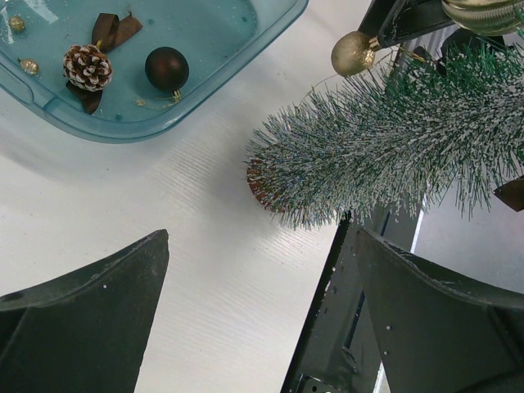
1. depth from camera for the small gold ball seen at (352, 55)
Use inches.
About 11.0in.
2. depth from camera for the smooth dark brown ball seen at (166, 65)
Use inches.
About 13.5in.
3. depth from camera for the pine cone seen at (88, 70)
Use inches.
About 12.2in.
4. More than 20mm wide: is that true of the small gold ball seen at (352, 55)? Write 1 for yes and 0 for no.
1
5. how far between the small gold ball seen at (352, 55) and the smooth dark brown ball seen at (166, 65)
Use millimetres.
About 194mm.
